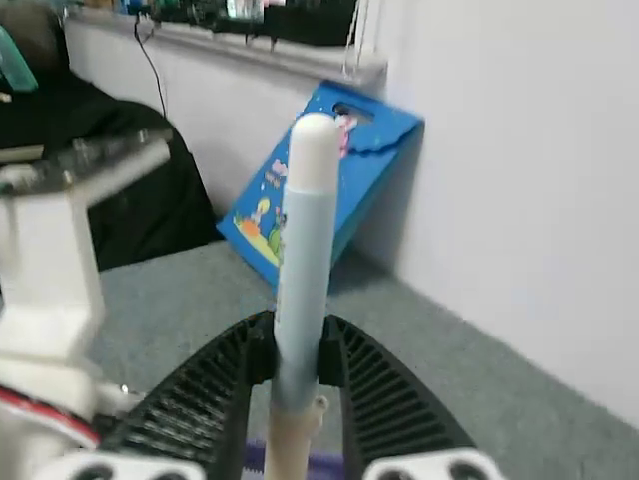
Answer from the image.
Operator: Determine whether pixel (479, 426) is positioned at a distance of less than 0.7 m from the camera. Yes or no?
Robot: Yes.
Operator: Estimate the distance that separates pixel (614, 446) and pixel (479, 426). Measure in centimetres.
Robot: Close to 11.4 cm.
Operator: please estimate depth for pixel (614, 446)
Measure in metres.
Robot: It's roughly 0.386 m from the lens.
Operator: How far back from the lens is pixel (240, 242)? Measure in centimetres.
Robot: Depth: 61.4 cm.
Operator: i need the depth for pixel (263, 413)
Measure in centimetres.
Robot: It's 39.3 cm away.
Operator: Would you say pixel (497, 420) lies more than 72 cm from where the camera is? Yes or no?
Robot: No.
